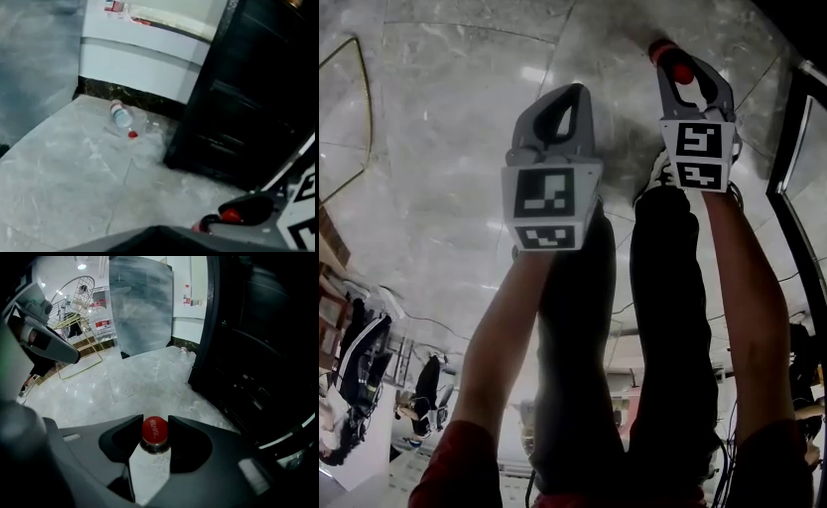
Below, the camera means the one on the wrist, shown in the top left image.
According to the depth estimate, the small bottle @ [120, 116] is 57.8 cm from the camera.
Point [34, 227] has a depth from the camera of 19.5 cm.
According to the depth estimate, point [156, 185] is 38.6 cm from the camera.
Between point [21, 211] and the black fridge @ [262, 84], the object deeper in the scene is the black fridge @ [262, 84].
